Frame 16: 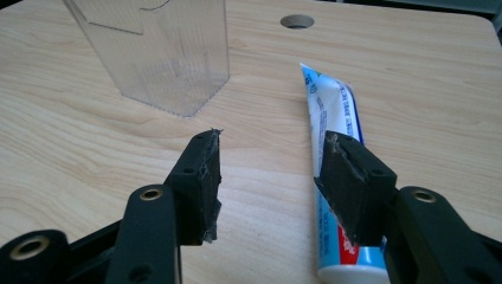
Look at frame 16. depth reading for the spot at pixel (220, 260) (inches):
6.5
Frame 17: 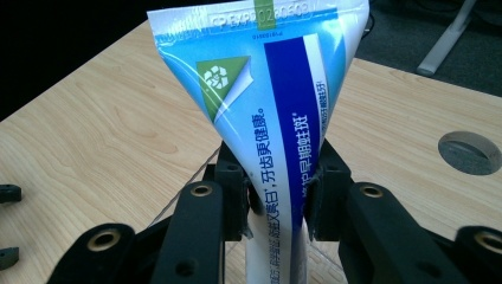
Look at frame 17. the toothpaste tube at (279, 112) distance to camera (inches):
2.9
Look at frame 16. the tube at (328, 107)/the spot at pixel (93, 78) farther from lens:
spot at pixel (93, 78)
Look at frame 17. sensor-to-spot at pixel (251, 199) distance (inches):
3.3
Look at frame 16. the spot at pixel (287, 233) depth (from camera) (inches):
6.8
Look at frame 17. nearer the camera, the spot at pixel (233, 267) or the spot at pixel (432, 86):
spot at pixel (233, 267)
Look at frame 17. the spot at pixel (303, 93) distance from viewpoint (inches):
2.9
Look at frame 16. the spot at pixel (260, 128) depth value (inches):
9.4
